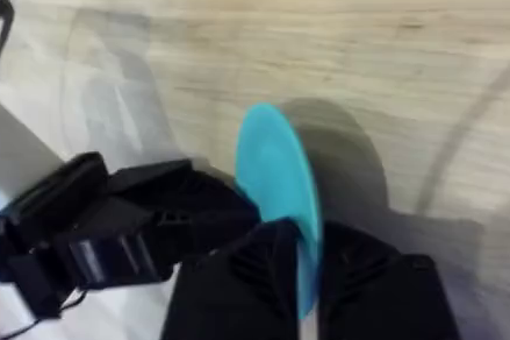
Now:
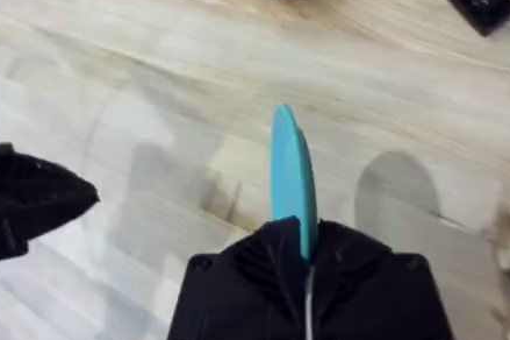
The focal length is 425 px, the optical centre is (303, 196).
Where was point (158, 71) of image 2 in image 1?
[134, 23]
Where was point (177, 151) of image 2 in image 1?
[190, 155]
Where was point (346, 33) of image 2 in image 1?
out of view
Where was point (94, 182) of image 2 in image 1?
hidden
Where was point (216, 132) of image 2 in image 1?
[238, 112]
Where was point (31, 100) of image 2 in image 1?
[23, 104]
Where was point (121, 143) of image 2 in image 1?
[121, 150]
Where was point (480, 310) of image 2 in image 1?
out of view
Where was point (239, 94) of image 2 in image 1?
[260, 32]
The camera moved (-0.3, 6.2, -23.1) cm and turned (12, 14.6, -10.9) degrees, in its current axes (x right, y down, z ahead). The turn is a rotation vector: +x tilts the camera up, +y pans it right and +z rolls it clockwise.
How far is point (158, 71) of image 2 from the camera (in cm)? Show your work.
In image 1: (134, 23)
Lens distortion: small
Without the rotation = (134, 23) rotated by (-12, -14.6, 10.9) degrees = (42, 64)
Shift in x = 42 - 158 = -116 px
Pixels from centre = 42 - 303 = -261 px
Depth = (focal length * move right - pixels from centre * move ahead) / shift = (425 * (-0.3) - (-261) * (-23.1)) / (-116) = (-127.5 - 6029.1) / (-116) = -6156.6 / (-116) = 53.1 cm
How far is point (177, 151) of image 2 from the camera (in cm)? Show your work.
In image 1: (190, 155)
Lens distortion: small
Without the rotation = (190, 155) rotated by (-12, -14.6, 10.9) degrees = (66, 211)
Shift in x = 66 - 177 = -111 px
Pixels from centre = 66 - 303 = -237 px
Depth = (focal length * move right - pixels from centre * move ahead) / shift = (425 * (-0.3) - (-237) * (-23.1)) / (-111) = (-127.5 - 5474.7) / (-111) = -5602.2 / (-111) = 50.5 cm
